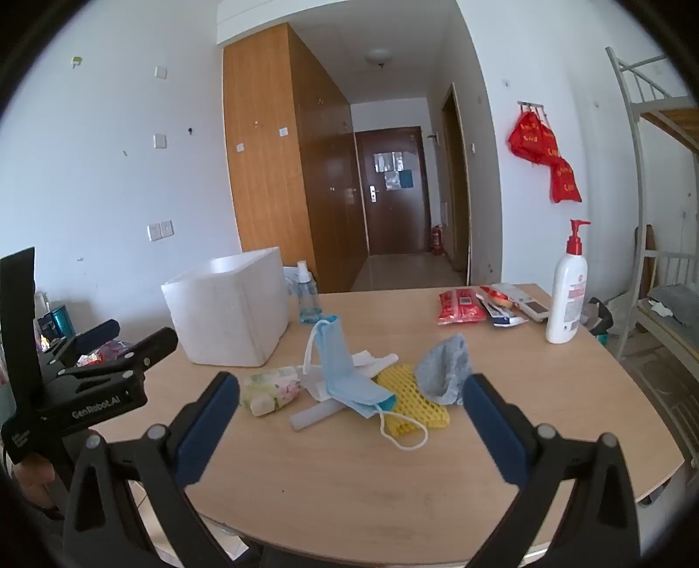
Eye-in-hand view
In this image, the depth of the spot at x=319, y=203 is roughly 196.1 cm.
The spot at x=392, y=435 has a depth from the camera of 24.5 cm.
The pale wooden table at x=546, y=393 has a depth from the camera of 25.3 cm.
